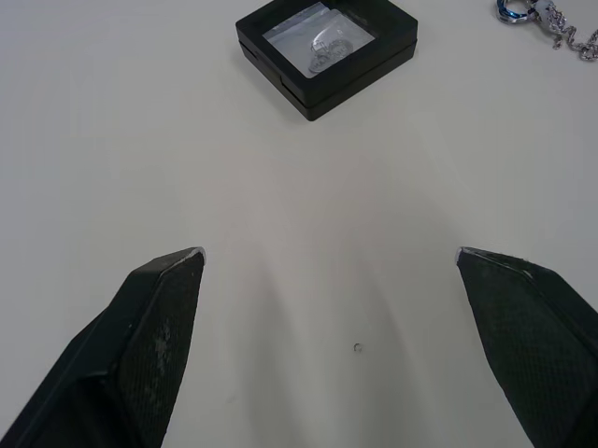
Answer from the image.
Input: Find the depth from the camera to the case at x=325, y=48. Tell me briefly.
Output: About 19.2 cm from the camera.
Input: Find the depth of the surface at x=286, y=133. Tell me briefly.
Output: About 18.2 cm from the camera.
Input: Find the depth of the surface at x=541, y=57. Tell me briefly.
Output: About 17.5 cm from the camera.
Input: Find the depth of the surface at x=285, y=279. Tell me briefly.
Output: About 14.8 cm from the camera.
